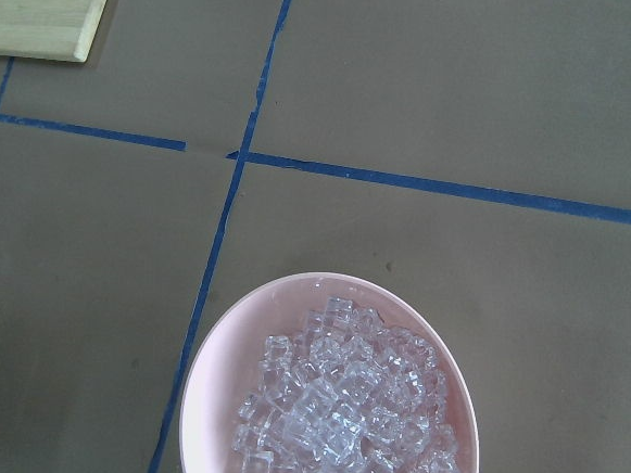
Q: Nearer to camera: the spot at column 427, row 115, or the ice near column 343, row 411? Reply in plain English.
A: Of the spot at column 427, row 115 and the ice near column 343, row 411, the camera is closer to the ice near column 343, row 411.
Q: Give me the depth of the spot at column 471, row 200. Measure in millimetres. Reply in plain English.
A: The depth of the spot at column 471, row 200 is 399 millimetres.
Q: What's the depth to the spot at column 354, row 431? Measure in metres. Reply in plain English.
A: From where the picture was taken, the spot at column 354, row 431 is about 0.359 metres away.
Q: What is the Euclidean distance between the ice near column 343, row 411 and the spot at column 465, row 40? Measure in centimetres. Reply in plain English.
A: A straight line from the ice near column 343, row 411 to the spot at column 465, row 40 would be 31.9 centimetres long.
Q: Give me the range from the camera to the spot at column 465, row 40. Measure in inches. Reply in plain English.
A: The spot at column 465, row 40 lies at roughly 16.7 inches from the camera.
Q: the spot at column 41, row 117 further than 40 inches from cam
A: no
